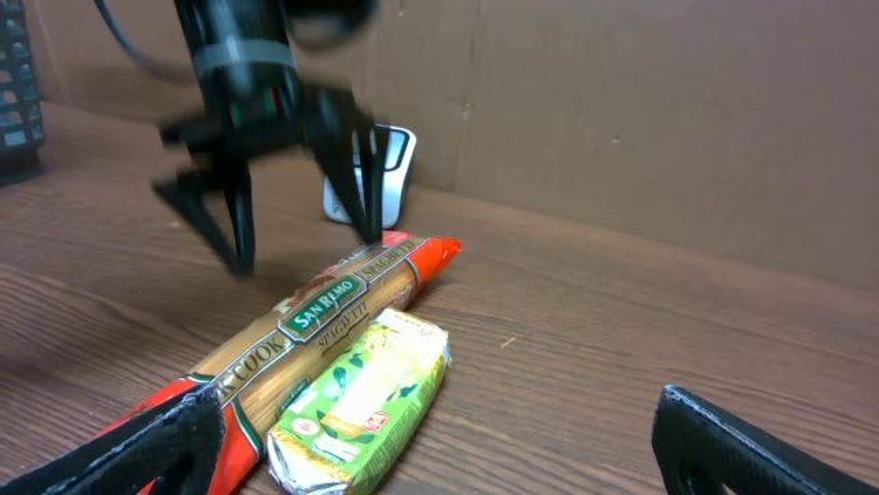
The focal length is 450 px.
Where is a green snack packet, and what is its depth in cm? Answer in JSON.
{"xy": [339, 433], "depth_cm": 24.4}
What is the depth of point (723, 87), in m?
0.488
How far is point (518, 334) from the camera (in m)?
0.383
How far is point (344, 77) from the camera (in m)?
0.619
